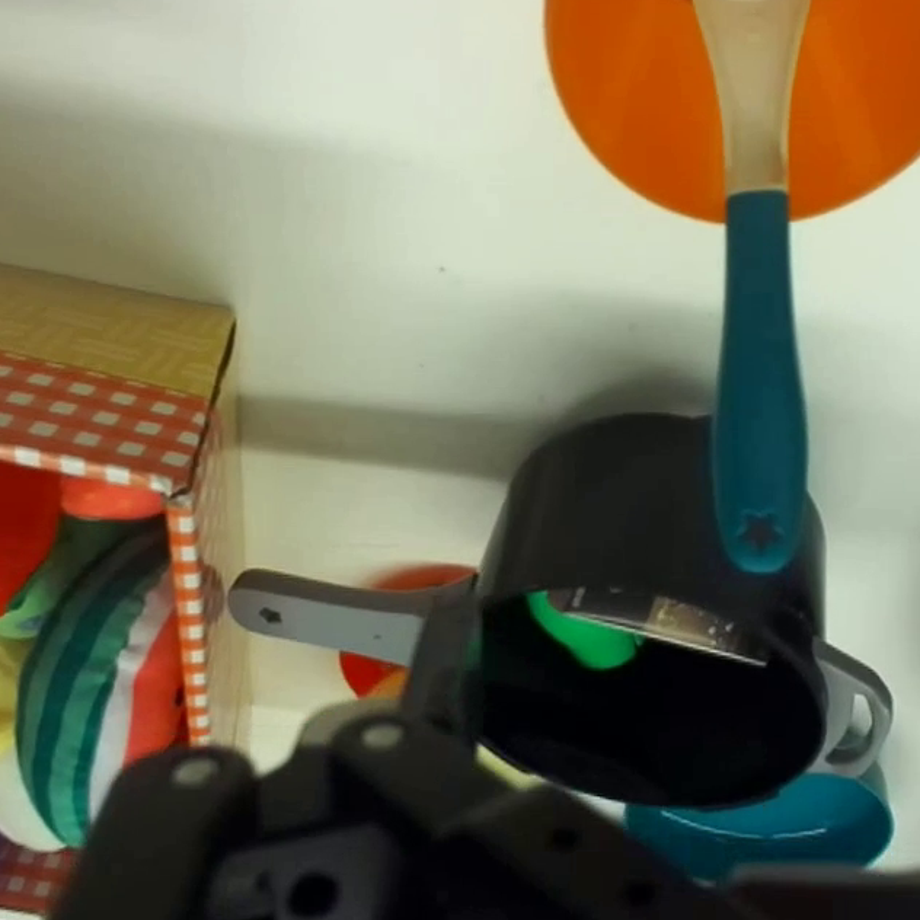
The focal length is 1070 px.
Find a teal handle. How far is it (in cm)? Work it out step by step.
Location: (760, 373)
Opposite edges: (758, 192), (758, 572)
Size in pixels = 572 − 192 = 380 px
Actual size ≈ 7.4 cm
Distance = focal length × actual size / size in pixels = 1070 × 7.4 / 380 = 20.8 cm
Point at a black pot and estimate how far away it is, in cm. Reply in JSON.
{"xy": [649, 500], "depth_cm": 30.9}
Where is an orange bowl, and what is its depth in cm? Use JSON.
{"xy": [628, 114], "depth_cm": 22.1}
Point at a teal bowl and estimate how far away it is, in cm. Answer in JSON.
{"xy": [786, 826], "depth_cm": 50.1}
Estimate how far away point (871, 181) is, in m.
0.21
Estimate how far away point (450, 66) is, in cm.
27.9
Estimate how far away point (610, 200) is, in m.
0.30
